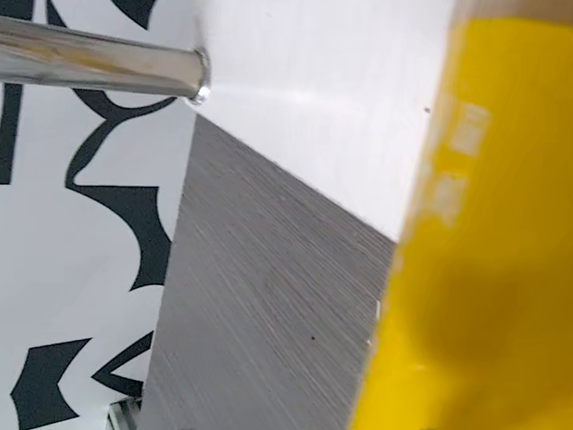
<question>What depth would a depth sensor at the camera report for the surface at (99, 379)? I need it in cm.</question>
<answer>roughly 60.6 cm</answer>
<question>What depth would a depth sensor at the camera report for the surface at (87, 133)? I need it in cm.</question>
<answer>roughly 47.4 cm</answer>
<question>What depth would a depth sensor at the camera report for the surface at (229, 20)? I need it in cm.</question>
<answer>roughly 26.3 cm</answer>
<question>What depth would a depth sensor at the camera report for the surface at (30, 319)? I need it in cm.</question>
<answer>roughly 53.0 cm</answer>
<question>What depth would a depth sensor at the camera report for the surface at (413, 64)? I need it in cm.</question>
<answer>roughly 17.0 cm</answer>
<question>What depth would a depth sensor at the camera report for the surface at (302, 428)? I need it in cm.</question>
<answer>roughly 34.8 cm</answer>
<question>Say how far the surface at (310, 112) is from the surface at (99, 379). I need it in cm.</question>
<answer>roughly 48.5 cm</answer>
<question>In three-dimensional space, how far apart are the surface at (87, 133) and the surface at (302, 428)? I need it in cm.</question>
<answer>roughly 29.5 cm</answer>
